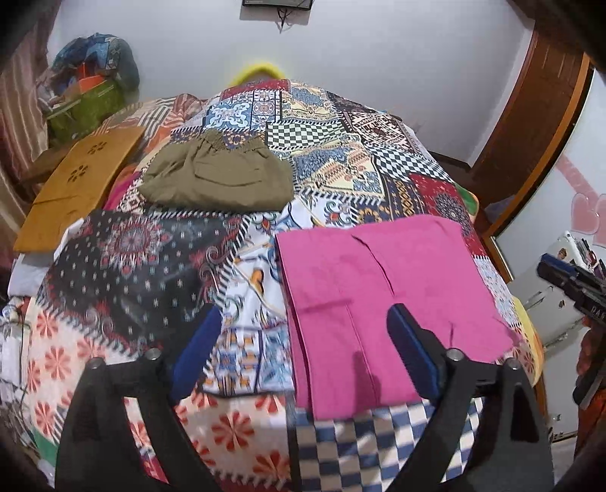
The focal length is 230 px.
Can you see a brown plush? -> Nope.
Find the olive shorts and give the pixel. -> (x=218, y=178)
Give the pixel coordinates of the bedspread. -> (x=341, y=151)
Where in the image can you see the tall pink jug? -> No tall pink jug in view, so I can't say.
